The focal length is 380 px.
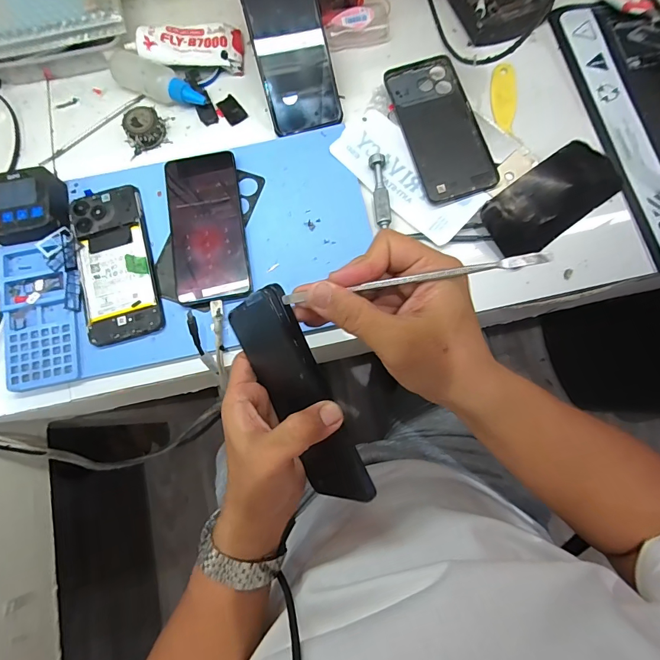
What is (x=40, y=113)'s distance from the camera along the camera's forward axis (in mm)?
450

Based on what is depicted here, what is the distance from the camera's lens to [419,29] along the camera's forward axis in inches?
18.40

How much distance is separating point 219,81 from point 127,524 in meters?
1.114

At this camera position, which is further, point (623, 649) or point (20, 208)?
point (20, 208)

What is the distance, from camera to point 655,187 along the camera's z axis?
0.415m

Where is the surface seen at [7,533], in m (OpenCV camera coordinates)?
(-0.335, 0.211, 0.398)

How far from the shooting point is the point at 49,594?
43.1 cm

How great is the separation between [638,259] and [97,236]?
0.569 metres

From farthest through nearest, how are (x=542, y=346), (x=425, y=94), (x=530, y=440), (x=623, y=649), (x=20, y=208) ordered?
(x=542, y=346), (x=425, y=94), (x=20, y=208), (x=530, y=440), (x=623, y=649)

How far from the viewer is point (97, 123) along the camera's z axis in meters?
0.445

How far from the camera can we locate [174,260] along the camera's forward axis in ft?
1.286

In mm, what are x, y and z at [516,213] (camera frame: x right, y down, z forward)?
(192, -119, 394)

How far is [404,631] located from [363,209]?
0.357 m

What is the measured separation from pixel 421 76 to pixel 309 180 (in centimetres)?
18.0

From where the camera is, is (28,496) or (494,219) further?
(28,496)

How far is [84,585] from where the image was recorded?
3.251 feet

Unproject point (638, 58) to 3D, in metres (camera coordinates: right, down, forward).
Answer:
(0.362, -0.319, 0.449)

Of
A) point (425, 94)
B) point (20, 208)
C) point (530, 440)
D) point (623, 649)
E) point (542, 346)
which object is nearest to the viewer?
point (623, 649)

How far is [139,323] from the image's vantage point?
378 millimetres

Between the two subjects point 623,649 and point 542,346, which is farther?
point 542,346

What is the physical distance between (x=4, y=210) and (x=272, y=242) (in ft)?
0.876

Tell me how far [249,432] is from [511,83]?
47.5cm

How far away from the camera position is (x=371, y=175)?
415 millimetres
